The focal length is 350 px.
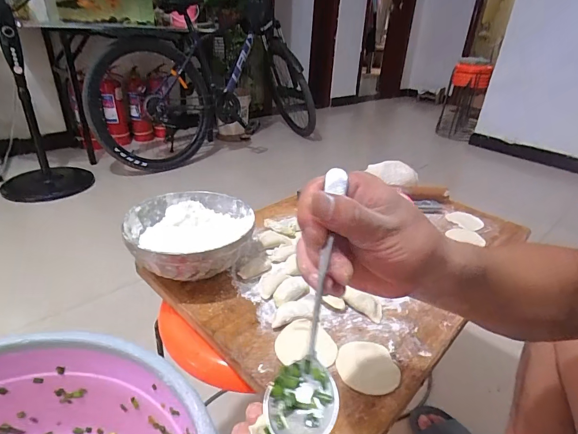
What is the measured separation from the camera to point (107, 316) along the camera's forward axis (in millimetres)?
1185

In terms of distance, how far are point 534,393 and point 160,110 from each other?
1922 millimetres

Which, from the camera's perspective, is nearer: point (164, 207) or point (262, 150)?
point (164, 207)

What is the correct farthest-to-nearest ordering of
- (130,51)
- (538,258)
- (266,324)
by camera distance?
(130,51)
(266,324)
(538,258)

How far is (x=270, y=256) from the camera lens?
1.785 feet

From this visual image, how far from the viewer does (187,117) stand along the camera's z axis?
6.934 ft

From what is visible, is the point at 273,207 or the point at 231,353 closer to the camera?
the point at 231,353

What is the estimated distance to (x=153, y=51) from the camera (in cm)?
190.8

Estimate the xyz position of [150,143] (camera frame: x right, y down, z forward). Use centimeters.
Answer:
(-94.2, -50.1, 243.1)

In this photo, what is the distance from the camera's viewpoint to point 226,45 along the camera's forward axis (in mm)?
2272

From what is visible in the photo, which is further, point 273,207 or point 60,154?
point 60,154

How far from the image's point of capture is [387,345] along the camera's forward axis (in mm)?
403

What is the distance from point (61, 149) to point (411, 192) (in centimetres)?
242.4

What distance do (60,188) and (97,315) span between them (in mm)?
888

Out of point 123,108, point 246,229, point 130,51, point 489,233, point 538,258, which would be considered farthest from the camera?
point 123,108

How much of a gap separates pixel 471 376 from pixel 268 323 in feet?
2.413

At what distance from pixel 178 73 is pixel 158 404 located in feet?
6.751

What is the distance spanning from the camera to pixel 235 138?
246.4 cm

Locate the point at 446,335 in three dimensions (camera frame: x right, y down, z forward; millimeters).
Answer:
(188, 141, 419)

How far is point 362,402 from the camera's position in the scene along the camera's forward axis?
0.341 m

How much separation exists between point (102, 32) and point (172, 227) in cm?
181.2

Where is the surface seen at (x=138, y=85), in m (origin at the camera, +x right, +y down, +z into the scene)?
(-0.990, -0.864, 2.346)

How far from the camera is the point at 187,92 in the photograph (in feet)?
6.842
